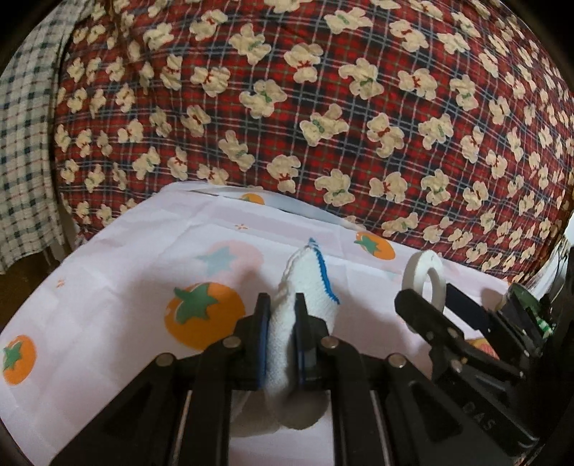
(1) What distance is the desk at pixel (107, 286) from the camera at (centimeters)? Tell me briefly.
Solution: Estimated at 17.6 centimetres.
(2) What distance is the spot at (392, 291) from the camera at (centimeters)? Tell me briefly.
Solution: Estimated at 28.5 centimetres.
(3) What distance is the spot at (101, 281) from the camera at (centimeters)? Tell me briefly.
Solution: Estimated at 17.8 centimetres.
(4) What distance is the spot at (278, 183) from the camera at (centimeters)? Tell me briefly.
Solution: Estimated at 39.4 centimetres.
